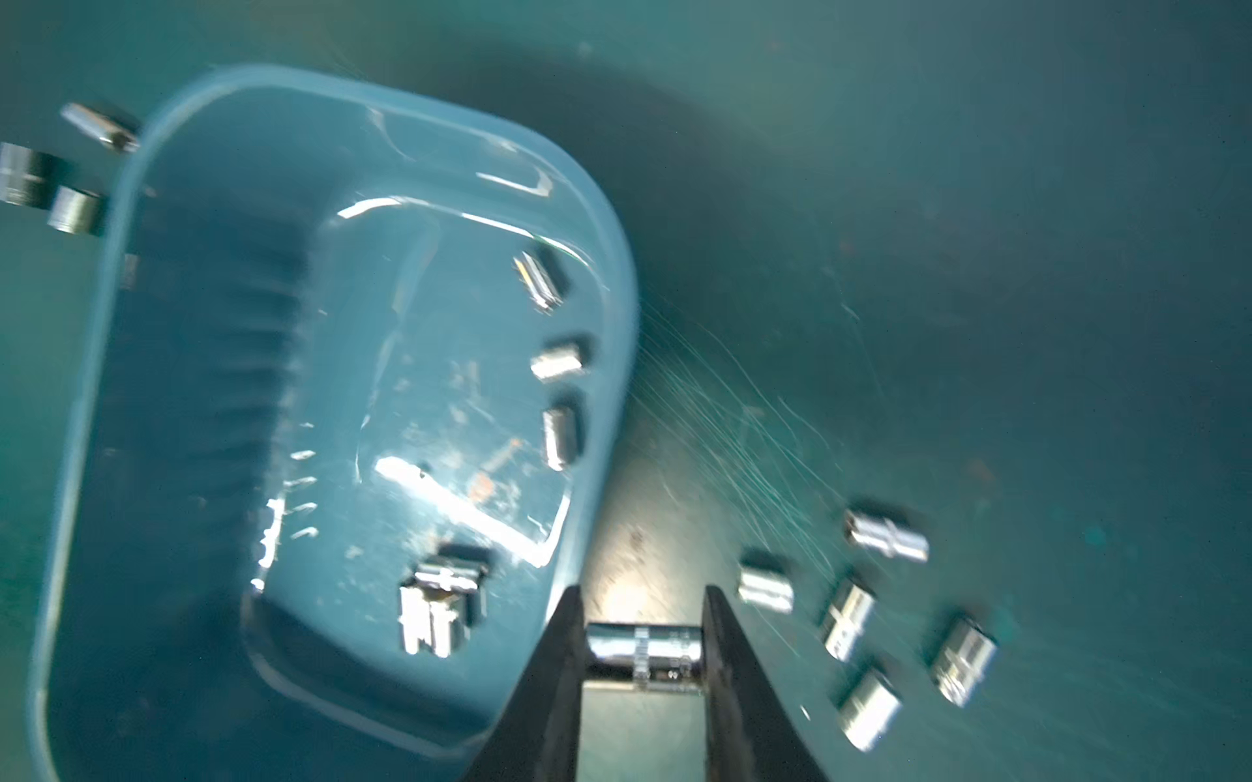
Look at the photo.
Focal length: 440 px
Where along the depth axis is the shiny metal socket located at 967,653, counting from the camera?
roughly 16.2 cm
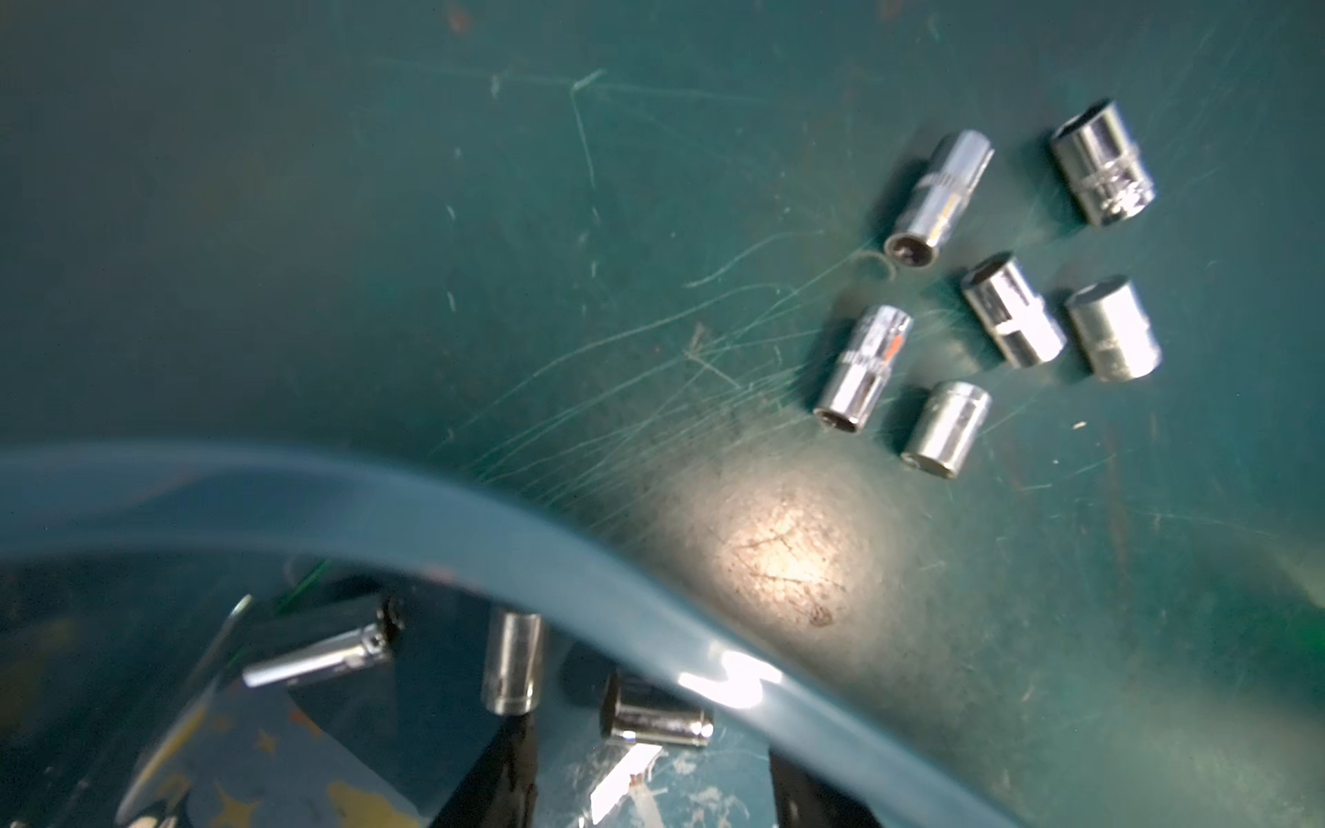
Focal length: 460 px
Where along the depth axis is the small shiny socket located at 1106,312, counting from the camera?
roughly 11.7 cm
